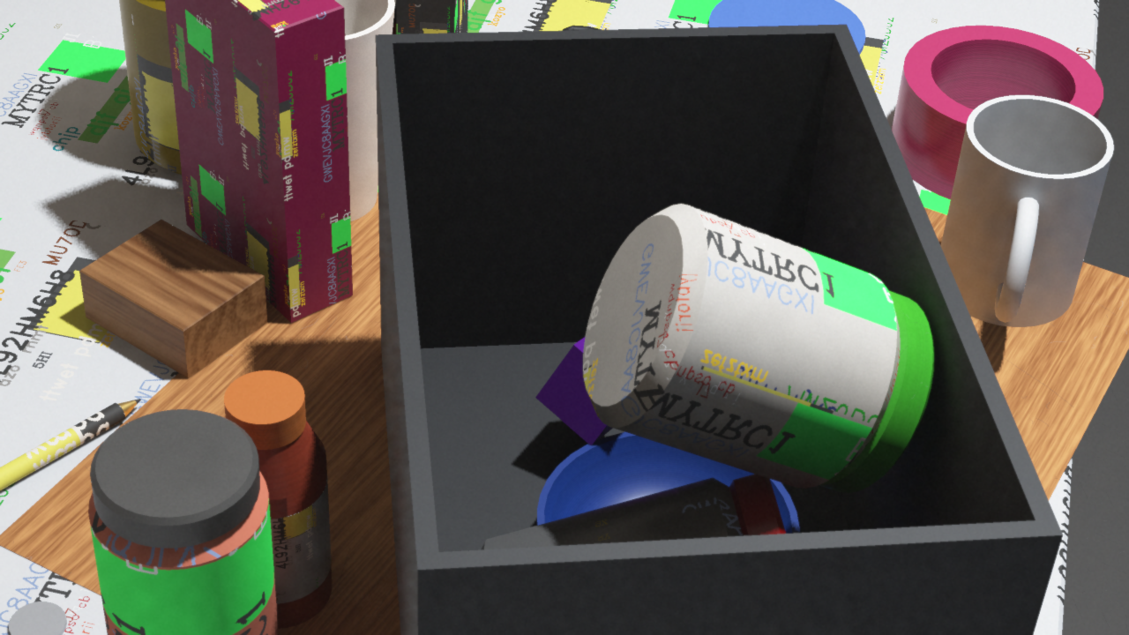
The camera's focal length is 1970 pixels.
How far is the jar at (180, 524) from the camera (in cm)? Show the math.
Real size ≈ 6.1 cm
Endpoints: (91, 531), (269, 518)
Apparent size = √((269 − 91)² + (531 − 518)²) = 178 px
Distance = focal length × real size / apparent size = 1970 × 6.1 / 178 = 67.5 cm
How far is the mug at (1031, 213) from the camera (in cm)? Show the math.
Real size ≈ 6.7 cm
Endpoints: (951, 193), (1091, 228)
Apparent size = √((1091 − 951)² + (228 − 193)²) = 144 px
Distance = focal length × real size / apparent size = 1970 × 6.7 / 144 = 91.7 cm
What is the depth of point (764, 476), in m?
0.712
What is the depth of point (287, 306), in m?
0.928
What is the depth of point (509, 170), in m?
0.859
